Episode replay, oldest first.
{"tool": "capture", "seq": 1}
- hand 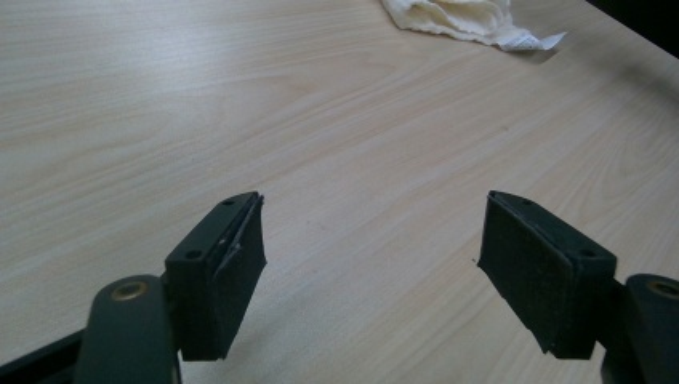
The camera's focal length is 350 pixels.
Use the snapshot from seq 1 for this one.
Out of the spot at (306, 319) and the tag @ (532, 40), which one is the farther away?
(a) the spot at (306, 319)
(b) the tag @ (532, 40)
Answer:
(b)
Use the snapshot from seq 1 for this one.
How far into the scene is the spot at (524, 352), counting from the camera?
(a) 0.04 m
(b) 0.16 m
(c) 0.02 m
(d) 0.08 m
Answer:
(b)
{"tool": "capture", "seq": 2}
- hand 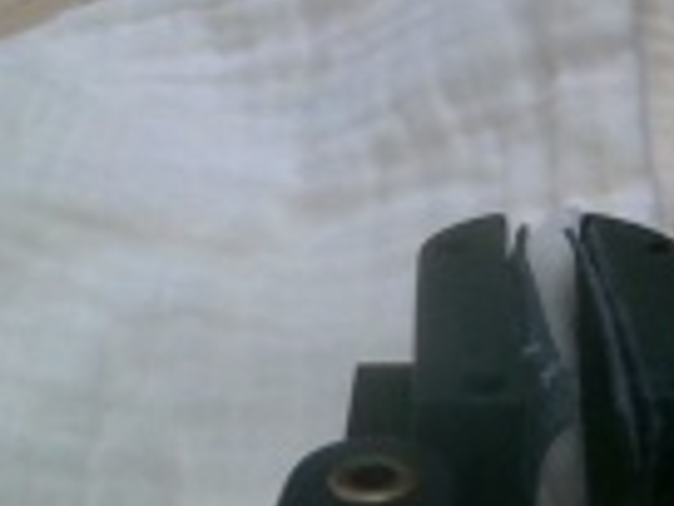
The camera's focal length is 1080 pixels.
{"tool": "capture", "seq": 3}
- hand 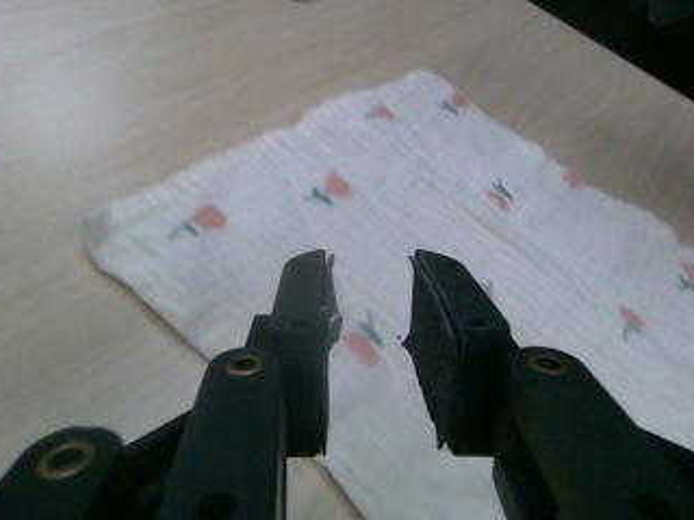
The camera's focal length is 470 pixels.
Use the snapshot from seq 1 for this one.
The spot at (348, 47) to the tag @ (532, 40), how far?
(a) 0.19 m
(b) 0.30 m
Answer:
(a)
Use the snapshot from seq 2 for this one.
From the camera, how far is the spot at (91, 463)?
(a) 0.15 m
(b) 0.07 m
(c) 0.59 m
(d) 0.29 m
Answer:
(a)
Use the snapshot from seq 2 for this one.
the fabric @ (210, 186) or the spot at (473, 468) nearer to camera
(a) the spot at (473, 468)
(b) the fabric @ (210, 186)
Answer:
(a)
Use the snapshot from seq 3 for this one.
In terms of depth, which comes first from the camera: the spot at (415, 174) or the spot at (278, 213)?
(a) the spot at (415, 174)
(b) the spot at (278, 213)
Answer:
(b)
